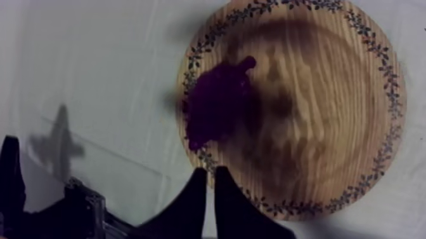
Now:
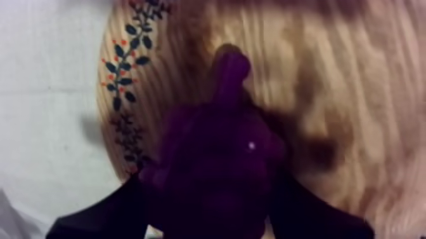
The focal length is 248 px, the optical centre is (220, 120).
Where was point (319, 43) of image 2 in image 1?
[279, 58]
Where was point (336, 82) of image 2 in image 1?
[285, 75]
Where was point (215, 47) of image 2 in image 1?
[238, 52]
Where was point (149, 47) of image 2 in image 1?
[212, 46]
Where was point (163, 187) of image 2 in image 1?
[207, 88]
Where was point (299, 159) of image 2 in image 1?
[265, 109]
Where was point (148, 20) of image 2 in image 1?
[215, 35]
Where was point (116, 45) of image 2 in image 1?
[198, 41]
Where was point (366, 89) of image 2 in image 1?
[299, 81]
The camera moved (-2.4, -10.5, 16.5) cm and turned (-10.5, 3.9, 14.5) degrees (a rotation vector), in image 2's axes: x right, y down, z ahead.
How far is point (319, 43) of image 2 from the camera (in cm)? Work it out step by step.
In image 1: (279, 58)
Lens distortion: too large to triangulate
Estimated depth ≈ 11.4 cm
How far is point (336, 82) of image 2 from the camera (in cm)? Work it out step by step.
In image 1: (285, 75)
Lens distortion: too large to triangulate
Estimated depth ≈ 12.1 cm
